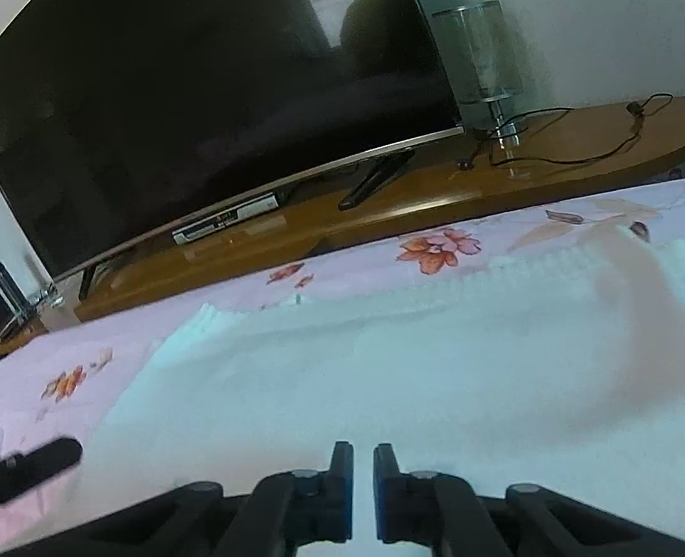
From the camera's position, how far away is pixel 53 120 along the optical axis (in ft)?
2.97

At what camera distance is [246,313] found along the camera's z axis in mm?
378

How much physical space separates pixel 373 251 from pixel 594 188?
15.70 inches

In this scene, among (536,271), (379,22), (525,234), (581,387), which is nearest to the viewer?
(581,387)

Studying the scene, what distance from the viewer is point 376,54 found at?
0.72 meters

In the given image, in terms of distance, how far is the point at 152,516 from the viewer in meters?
0.07

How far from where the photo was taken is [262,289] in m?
0.42

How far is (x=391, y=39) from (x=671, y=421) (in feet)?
2.34

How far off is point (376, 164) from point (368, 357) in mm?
633

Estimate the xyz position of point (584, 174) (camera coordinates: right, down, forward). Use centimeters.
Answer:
(34.2, -15.9, 59.3)

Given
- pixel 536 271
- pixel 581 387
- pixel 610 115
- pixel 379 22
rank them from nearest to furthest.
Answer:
pixel 581 387 → pixel 536 271 → pixel 379 22 → pixel 610 115

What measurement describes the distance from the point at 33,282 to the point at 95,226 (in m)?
0.89

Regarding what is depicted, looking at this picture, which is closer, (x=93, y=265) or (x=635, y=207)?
(x=635, y=207)

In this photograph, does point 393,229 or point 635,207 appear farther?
point 393,229

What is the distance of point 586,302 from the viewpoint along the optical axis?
0.23m

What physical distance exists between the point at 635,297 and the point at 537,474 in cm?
12.3

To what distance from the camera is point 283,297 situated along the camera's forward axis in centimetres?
38.5

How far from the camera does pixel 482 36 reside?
2.493 ft

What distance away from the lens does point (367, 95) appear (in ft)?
2.50

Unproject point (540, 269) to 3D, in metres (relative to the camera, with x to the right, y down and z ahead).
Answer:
(0.125, -0.009, 0.277)

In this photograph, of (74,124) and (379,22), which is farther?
(74,124)

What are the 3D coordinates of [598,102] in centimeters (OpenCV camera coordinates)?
(53.7, -39.9, 84.6)

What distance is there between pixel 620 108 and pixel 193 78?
83.7 centimetres
